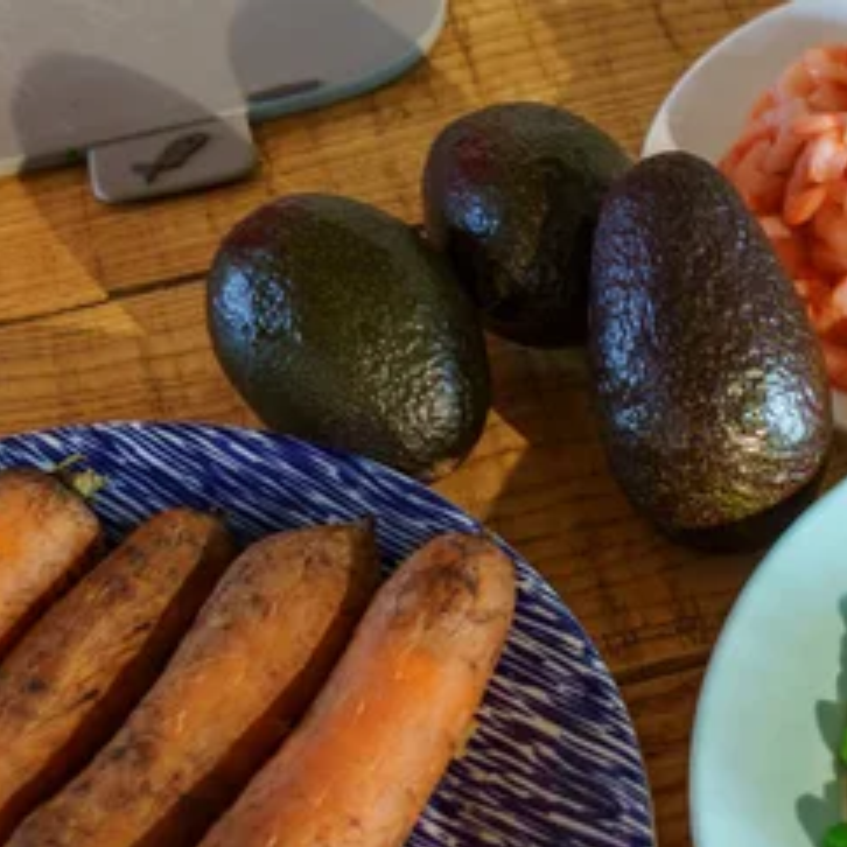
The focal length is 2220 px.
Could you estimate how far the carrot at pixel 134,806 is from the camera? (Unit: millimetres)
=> 455 millimetres from the camera.
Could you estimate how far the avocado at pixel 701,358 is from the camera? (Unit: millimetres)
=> 489 millimetres from the camera.
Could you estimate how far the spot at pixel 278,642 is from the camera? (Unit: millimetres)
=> 479 millimetres from the camera.
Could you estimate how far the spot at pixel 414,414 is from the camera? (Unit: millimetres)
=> 515 millimetres from the camera.
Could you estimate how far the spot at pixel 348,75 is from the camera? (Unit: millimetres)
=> 648 millimetres from the camera.
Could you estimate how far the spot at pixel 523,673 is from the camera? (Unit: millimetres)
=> 497 millimetres from the camera.
